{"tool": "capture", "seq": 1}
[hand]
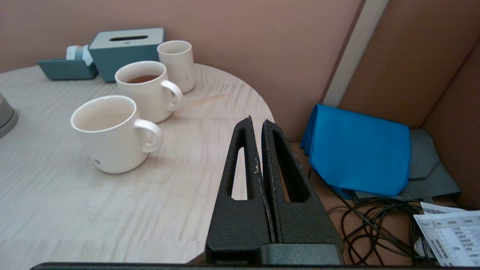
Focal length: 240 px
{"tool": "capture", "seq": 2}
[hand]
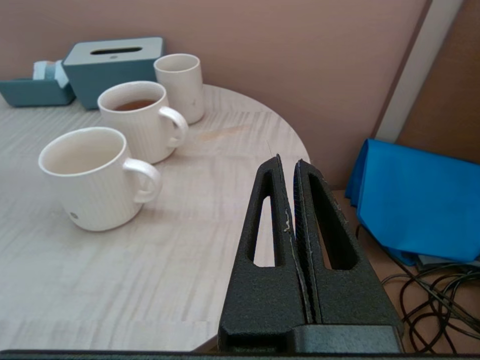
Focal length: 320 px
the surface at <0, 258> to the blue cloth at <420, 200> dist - 743 mm.
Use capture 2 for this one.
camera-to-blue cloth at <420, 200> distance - 683 mm.
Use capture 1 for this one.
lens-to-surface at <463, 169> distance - 683 mm.
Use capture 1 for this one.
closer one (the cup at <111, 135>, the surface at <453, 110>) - The cup at <111, 135>.
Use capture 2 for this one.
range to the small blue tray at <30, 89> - 642 mm.
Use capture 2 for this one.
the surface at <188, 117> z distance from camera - 581 mm.
